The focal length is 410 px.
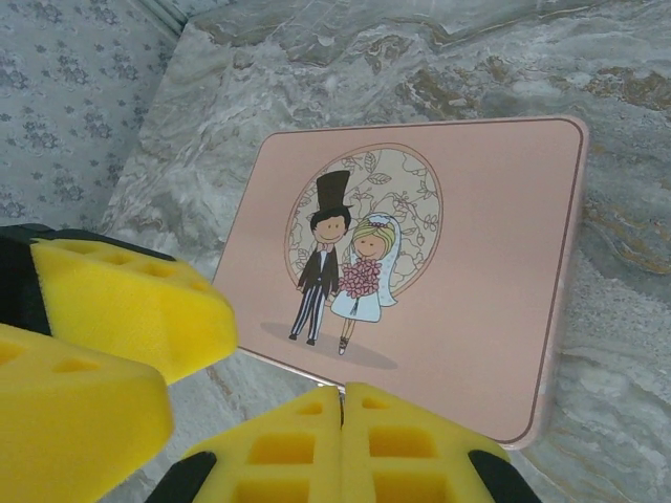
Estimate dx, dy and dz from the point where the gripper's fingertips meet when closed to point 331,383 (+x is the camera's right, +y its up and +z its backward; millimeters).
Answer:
(-4, -43, -151)

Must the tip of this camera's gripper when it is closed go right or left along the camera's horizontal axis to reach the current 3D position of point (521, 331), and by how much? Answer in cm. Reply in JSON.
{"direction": "right", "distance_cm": 9.0}

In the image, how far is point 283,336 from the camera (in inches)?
10.73

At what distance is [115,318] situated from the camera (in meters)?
0.12

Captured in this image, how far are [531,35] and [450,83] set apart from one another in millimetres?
75

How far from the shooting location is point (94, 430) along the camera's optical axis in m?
0.07

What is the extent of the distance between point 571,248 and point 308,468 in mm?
190

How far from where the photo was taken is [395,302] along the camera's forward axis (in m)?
0.24

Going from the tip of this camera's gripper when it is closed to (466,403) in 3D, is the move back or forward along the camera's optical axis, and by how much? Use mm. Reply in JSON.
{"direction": "forward", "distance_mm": 109}

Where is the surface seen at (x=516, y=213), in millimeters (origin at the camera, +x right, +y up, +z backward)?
(97, 21, -220)

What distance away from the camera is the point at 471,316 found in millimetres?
215

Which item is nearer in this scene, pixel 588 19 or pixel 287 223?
pixel 287 223

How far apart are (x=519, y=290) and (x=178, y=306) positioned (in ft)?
0.54

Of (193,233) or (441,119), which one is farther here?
(193,233)

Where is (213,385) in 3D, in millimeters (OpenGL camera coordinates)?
(-122, -131, -402)

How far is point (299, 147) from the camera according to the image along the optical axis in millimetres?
324

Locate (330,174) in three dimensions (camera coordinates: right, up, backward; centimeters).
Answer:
(-0.4, 5.6, -29.8)

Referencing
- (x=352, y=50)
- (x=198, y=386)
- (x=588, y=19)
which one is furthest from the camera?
(x=352, y=50)

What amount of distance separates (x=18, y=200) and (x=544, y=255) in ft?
2.31

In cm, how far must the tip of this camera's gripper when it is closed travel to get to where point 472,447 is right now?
3.6

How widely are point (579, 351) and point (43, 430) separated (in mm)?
281

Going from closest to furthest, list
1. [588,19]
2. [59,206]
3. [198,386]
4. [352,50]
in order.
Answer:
[588,19], [198,386], [352,50], [59,206]

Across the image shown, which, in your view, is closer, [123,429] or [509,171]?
[123,429]

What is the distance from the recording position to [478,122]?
9.80 inches

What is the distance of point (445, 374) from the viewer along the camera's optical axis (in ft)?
0.69

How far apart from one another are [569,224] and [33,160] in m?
0.71

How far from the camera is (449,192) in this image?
0.801 ft
